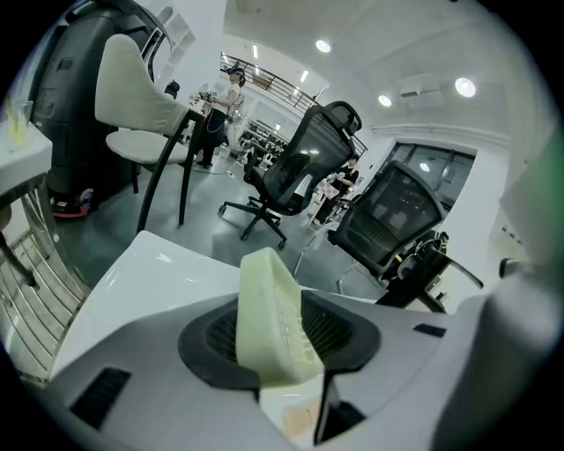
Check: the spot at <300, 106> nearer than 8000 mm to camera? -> Yes
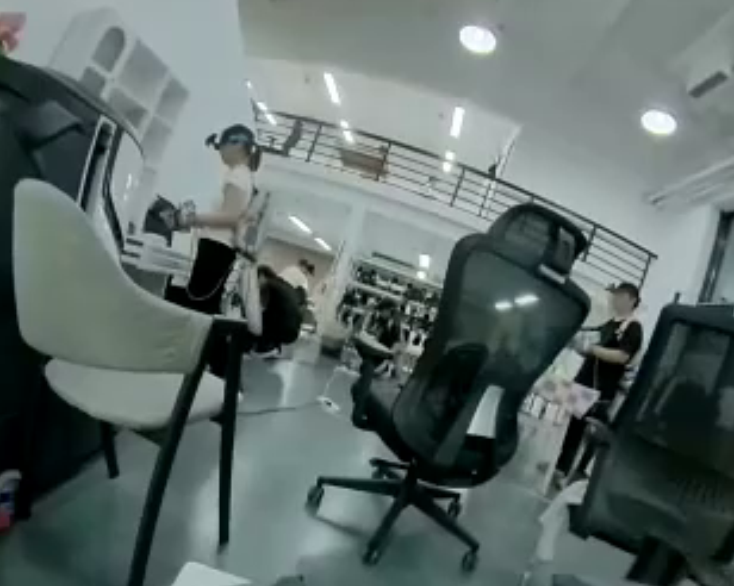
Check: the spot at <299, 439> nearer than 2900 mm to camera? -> Yes
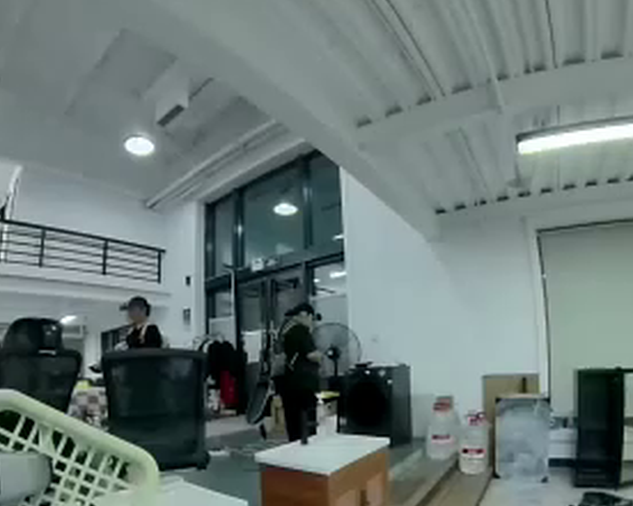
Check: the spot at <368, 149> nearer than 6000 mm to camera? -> Yes
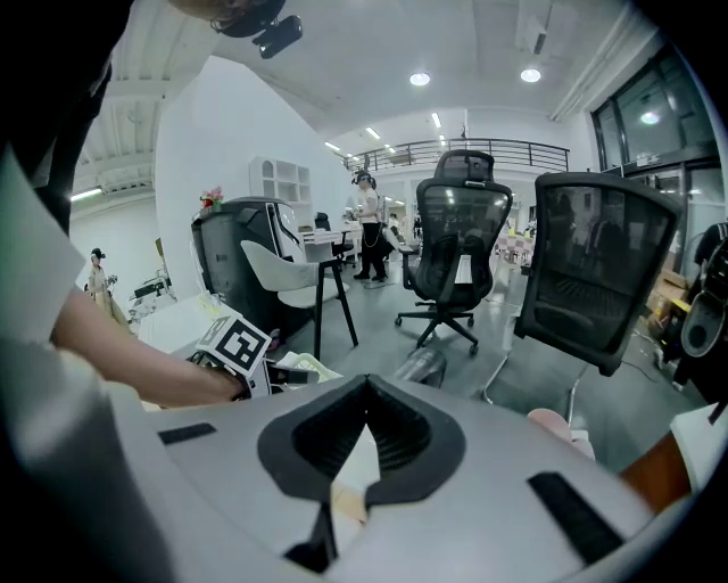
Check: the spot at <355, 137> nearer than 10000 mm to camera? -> Yes
